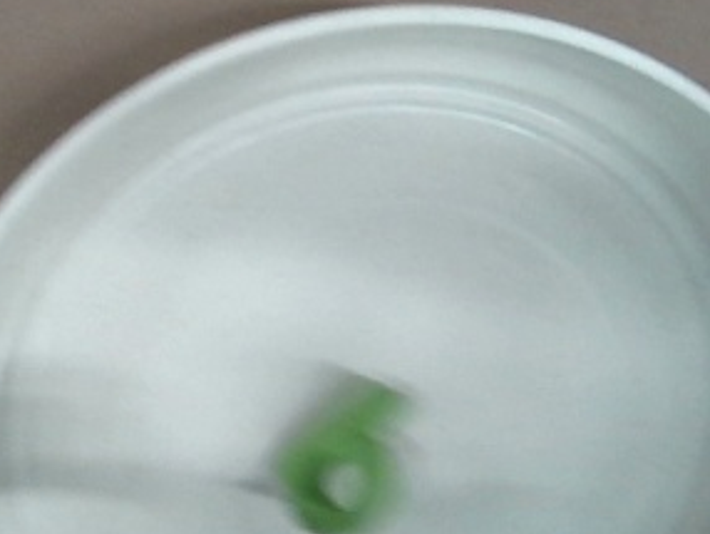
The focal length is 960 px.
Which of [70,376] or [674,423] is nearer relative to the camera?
[70,376]

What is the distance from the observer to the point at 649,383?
0.727 feet

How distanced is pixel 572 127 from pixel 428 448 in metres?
0.078

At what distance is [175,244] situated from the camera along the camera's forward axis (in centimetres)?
19.6

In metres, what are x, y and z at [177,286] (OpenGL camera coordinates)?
(-0.037, -0.004, -0.199)

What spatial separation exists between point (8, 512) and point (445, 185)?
118mm

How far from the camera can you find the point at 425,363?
0.705 ft

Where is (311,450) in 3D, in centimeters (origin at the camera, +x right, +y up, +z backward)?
(-1.0, -4.2, -21.8)

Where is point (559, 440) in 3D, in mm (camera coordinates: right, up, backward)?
(46, -40, -225)

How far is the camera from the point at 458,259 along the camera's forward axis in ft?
0.680

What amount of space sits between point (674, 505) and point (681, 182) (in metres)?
0.079

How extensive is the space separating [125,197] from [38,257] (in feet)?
0.068

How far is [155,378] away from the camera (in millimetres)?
206

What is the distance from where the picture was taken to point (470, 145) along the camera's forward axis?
0.196 meters

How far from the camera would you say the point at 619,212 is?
8.03 inches

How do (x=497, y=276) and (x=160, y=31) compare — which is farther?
(x=497, y=276)

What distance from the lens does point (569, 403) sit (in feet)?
0.729

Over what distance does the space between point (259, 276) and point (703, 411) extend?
0.341ft

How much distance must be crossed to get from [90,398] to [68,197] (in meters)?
0.050

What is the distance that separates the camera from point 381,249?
204mm

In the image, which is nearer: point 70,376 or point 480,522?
point 70,376
